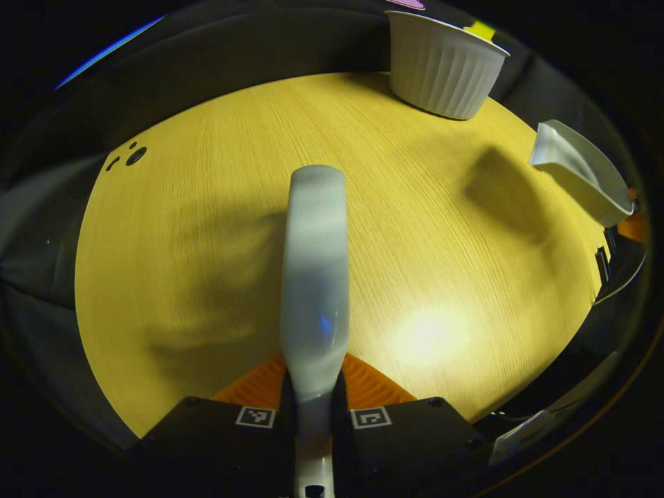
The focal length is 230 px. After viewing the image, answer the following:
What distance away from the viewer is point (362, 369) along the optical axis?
0.111m

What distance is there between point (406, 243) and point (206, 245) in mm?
203

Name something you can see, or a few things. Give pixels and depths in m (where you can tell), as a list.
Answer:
- dustpan (577, 181)
- garbage bin (444, 66)
- tabletop (200, 228): 0.213 m
- small broom (315, 277)

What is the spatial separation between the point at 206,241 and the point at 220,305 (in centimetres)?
7.9

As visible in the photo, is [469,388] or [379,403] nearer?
[379,403]

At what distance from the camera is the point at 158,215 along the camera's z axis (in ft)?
0.728

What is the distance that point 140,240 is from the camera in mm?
208

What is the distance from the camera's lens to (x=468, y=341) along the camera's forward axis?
169 millimetres

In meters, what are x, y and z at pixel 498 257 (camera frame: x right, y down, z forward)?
(0.189, 0.010, 0.198)

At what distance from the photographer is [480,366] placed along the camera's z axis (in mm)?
157

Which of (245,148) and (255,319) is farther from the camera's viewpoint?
(245,148)

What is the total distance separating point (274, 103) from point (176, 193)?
0.250 metres

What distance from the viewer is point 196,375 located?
156 millimetres

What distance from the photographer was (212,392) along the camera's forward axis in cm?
14.9

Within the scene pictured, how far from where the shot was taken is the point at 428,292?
0.187 m

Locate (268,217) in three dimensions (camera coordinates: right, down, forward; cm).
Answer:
(-6.3, -3.6, 21.5)

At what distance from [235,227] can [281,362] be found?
0.158m

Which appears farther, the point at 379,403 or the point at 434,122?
the point at 434,122
